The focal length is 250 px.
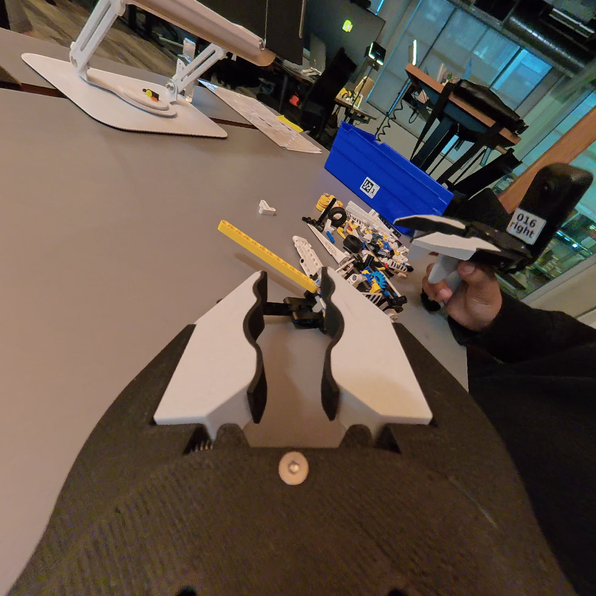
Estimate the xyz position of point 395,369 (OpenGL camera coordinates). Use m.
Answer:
(0.030, -0.022, -0.076)

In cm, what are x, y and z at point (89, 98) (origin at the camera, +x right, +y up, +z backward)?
(-26.4, 25.3, -31.7)

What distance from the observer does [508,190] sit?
2.325 meters

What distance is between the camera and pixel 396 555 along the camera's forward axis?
1.57 inches

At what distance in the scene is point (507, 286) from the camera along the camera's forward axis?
391.8 centimetres

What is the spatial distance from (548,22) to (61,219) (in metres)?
6.726

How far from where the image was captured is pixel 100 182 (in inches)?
9.24

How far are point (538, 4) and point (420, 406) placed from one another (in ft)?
21.814

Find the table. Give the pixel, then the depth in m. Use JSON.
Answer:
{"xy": [129, 226], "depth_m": 0.216}

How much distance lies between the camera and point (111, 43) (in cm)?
265.4

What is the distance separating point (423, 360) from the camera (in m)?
0.079

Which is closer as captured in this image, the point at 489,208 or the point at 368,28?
the point at 489,208

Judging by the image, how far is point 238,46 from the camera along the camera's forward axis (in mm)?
337

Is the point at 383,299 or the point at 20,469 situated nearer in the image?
the point at 20,469

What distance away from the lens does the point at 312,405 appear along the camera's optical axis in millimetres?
185

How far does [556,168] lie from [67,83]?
57.6cm

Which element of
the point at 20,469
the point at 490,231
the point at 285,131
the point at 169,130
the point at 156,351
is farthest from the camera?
the point at 285,131

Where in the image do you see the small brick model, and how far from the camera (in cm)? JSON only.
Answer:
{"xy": [300, 310], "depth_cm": 22.2}

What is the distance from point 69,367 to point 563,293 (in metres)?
4.359

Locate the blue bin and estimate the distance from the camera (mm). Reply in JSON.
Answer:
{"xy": [387, 173], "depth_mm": 545}
